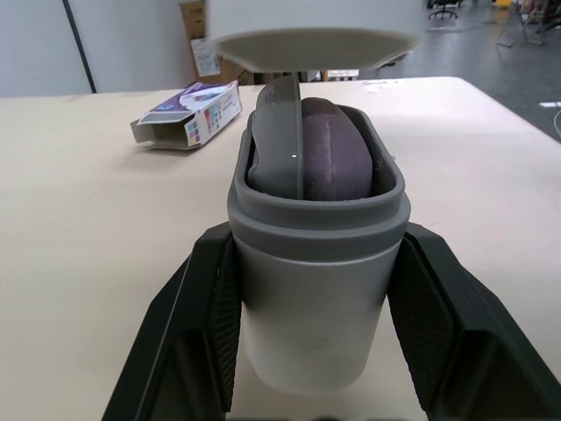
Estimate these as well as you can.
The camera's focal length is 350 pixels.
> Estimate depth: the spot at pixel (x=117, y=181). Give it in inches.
Its depth is about 12.1 inches.
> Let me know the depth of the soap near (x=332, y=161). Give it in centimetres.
7.3 centimetres or so.
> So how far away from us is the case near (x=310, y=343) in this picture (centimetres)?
Estimated at 8.5 centimetres.
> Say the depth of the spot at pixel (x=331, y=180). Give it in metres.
0.073 metres, roughly.
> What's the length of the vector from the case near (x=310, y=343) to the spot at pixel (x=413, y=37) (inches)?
The distance is about 2.8 inches.
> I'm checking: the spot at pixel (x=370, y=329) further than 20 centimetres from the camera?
no
